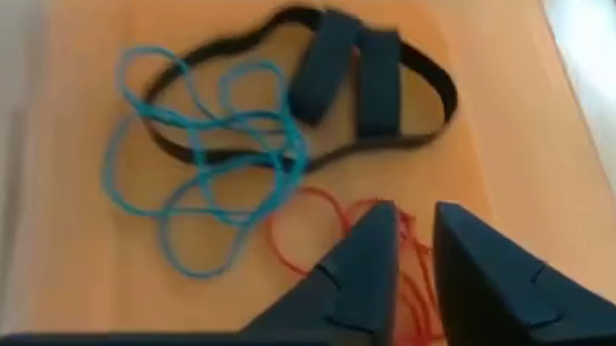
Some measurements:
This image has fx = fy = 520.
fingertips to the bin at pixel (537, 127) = 187 mm
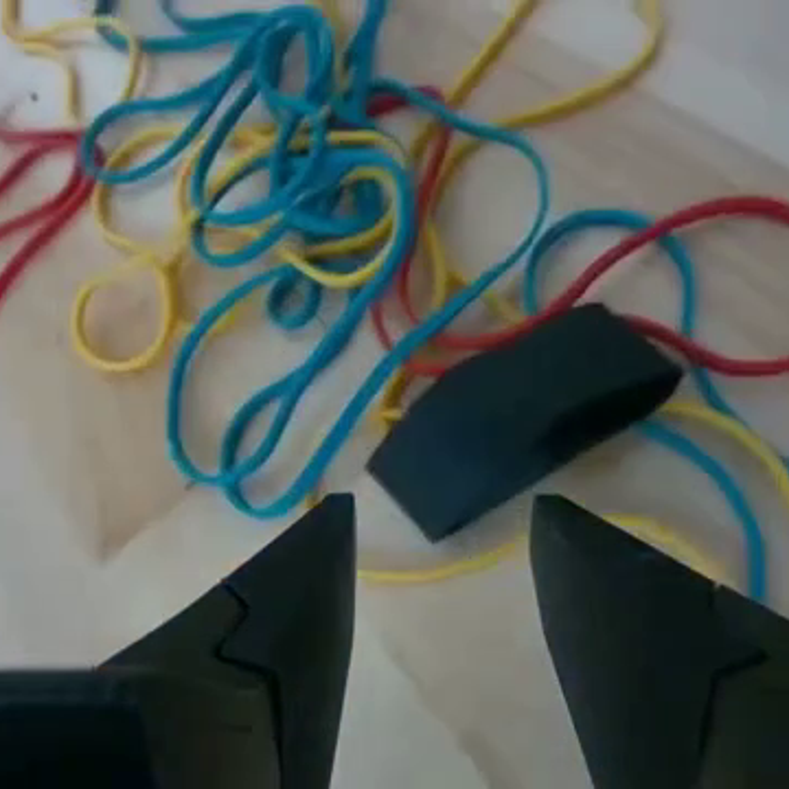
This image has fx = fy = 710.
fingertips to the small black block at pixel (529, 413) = 23 mm
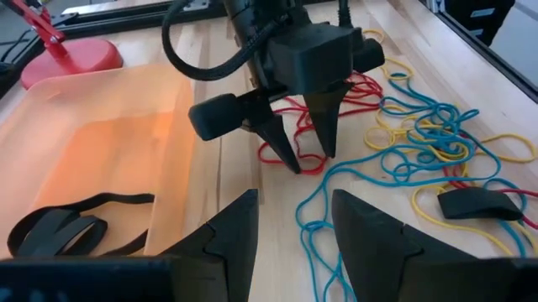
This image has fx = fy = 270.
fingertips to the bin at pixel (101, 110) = 345 mm
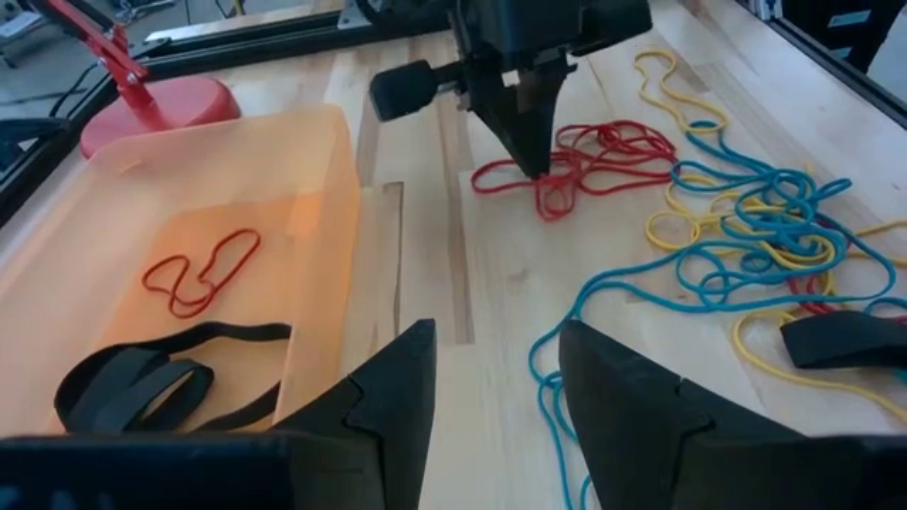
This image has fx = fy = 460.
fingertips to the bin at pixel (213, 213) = 333 mm
